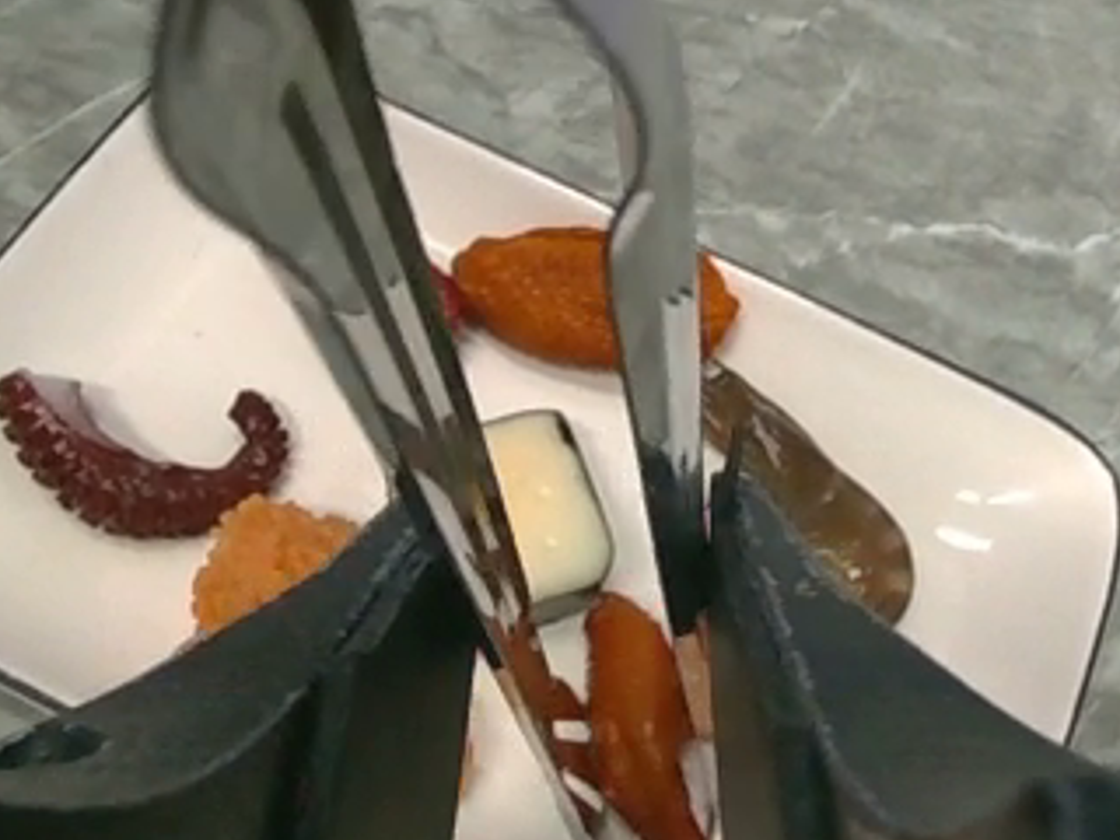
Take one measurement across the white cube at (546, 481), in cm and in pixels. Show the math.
Real size ~ 4.4 cm
Edges: (527, 410), (580, 606)
Size in pixels = sqrt((580 - 527)**2 + (606 - 410)**2) = 203 px
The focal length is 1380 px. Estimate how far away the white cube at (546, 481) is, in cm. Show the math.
Depth = focal length * real size / size in pixels = 1380 * 4.4 / 203 = 29.9 cm
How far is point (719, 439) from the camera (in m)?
0.318
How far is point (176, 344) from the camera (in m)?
0.312
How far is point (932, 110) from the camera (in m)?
0.389
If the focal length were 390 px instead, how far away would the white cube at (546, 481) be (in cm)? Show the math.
Depth = focal length * real size / size in pixels = 390 * 4.4 / 203 = 8.5 cm
